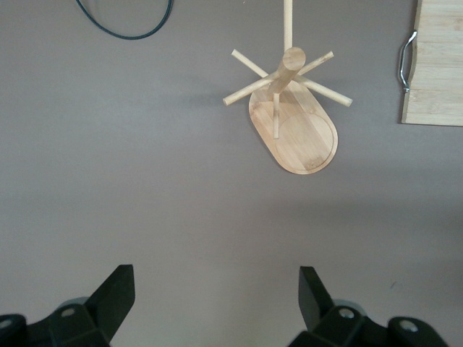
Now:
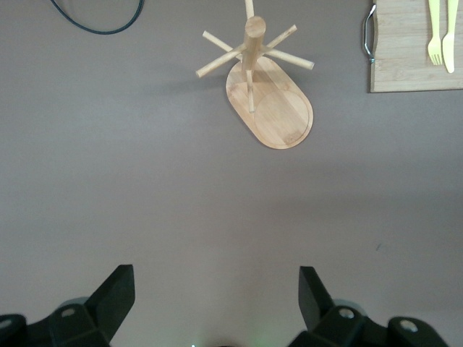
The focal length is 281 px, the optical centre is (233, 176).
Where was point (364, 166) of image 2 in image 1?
[387, 200]
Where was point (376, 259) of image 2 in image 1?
[389, 297]
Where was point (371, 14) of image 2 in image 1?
[410, 41]
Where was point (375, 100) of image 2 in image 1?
[405, 131]
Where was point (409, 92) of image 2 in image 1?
[443, 126]
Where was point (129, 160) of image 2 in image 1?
[142, 170]
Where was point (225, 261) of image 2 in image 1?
[230, 283]
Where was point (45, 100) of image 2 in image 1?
[62, 102]
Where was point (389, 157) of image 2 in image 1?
[414, 192]
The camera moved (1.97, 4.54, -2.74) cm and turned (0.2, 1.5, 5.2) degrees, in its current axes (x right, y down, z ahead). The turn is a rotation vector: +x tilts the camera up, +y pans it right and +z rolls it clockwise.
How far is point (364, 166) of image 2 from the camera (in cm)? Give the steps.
Match in image 1: (387, 200)
Lens distortion: small
Corrected for the turn = (387, 200) rotated by (-0.2, -1.5, -5.2) degrees = (379, 187)
Disparity in y = 187 − 166 = 21 px
Pixels from centre = 187 − 176 = 11 px
Depth = (focal length × move down − pixels from centre × move ahead) ÷ disparity = (281 × 4.54 − 11 × (-2.74)) ÷ 21 = (1275.74 − (-30.14)) ÷ 21 = 1305.88 ÷ 21 = 62.2 cm
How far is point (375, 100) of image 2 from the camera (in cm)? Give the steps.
Match in image 1: (405, 131)
Lens distortion: small
Corrected for the turn = (405, 131) rotated by (-0.2, -1.5, -5.2) degrees = (390, 118)
Disparity in y = 118 − 100 = 18 px
Pixels from centre = 118 − 176 = -58 px
Depth = (focal length × move down − pixels from centre × move ahead) ÷ disparity = (281 × 4.54 − (-58) × (-2.74)) ÷ 18 = (1275.74 − 158.92) ÷ 18 = 1116.82 ÷ 18 = 62.0 cm
